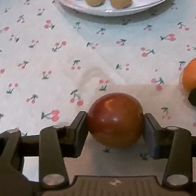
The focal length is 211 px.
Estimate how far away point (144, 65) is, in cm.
22.0
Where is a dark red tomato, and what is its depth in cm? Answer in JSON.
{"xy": [115, 119], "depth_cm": 13.3}
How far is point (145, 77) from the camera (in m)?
0.211
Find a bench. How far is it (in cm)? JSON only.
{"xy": [0, 53], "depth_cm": 23.3}
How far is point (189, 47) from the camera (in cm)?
23.4
